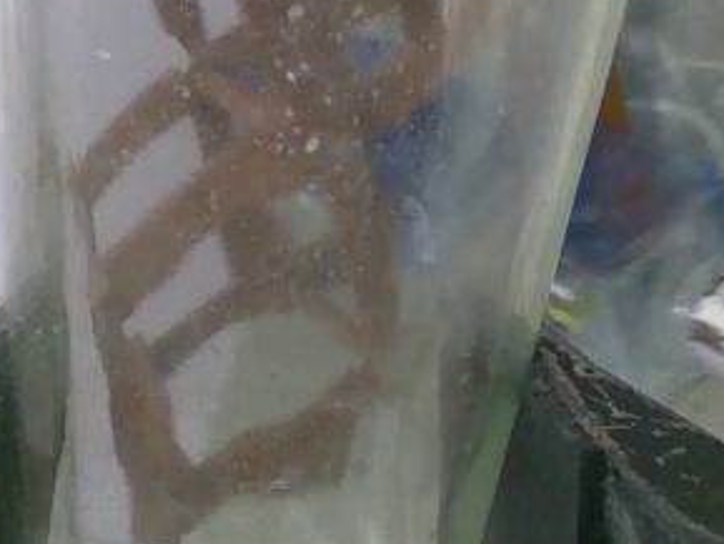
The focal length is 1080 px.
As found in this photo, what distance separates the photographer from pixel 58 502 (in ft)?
0.358

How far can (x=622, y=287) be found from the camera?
0.314 metres

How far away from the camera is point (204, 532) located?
108 mm

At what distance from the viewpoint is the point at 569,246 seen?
1.076 feet

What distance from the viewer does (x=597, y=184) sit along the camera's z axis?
34.1 cm

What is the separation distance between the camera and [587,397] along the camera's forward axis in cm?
10.6

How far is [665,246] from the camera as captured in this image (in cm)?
31.5
